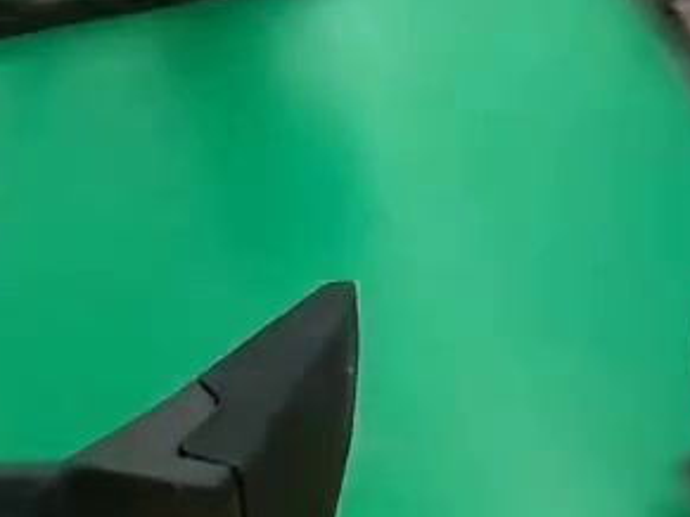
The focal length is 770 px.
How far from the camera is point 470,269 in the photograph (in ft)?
1.598

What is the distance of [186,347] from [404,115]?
0.225 m

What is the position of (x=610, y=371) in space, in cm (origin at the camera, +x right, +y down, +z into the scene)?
(15.5, 6.6, 43.5)

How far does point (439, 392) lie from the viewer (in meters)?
0.446

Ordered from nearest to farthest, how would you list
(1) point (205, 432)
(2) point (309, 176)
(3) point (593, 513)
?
(1) point (205, 432) < (3) point (593, 513) < (2) point (309, 176)

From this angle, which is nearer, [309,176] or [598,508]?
[598,508]

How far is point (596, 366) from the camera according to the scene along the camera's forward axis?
43.9 cm

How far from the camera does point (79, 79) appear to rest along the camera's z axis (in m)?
0.622

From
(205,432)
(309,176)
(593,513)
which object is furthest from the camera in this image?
(309,176)

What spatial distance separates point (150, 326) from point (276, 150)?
152 millimetres

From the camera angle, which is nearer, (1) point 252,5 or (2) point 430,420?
(2) point 430,420

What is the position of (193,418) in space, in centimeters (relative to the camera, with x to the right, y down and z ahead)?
(-1.3, 1.4, 7.3)

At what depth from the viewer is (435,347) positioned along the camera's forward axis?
462 mm

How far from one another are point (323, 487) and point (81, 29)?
64.8 cm

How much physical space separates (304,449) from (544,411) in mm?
372

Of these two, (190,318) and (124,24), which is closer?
(190,318)

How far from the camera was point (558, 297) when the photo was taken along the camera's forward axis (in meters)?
0.468

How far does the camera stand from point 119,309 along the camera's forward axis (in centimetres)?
49.1

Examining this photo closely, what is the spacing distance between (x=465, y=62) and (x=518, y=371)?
0.260m

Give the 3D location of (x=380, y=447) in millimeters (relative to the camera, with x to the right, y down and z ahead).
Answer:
(21, 103, 432)

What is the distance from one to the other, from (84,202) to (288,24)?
222 mm

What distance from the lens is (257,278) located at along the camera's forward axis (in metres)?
0.493

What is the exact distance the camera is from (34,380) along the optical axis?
0.471 metres
